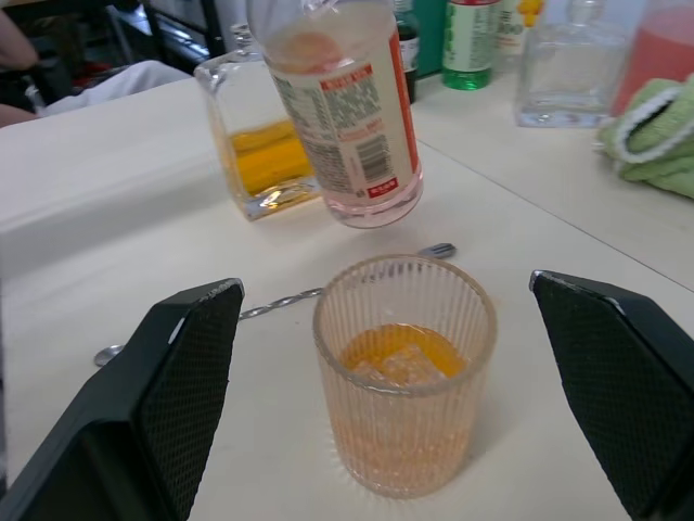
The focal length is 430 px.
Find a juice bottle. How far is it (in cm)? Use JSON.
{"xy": [331, 51], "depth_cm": 18.6}
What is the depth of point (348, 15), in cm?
18.4
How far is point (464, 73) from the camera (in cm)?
52.3
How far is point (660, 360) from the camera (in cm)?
6.2
